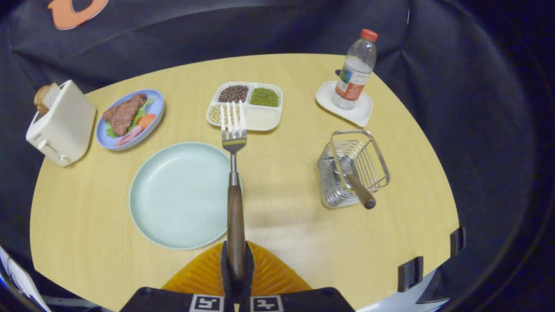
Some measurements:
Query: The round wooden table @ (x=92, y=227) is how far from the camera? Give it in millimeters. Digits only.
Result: 237
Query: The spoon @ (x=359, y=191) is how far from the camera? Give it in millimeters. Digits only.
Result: 195
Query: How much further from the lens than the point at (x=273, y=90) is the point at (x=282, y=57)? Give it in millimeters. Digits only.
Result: 119
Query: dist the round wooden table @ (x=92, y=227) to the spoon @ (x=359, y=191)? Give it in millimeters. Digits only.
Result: 481
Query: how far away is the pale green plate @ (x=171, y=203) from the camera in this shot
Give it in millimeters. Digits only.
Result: 291
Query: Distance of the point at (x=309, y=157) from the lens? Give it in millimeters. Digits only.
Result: 365
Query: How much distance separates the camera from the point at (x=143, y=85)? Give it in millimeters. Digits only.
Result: 491
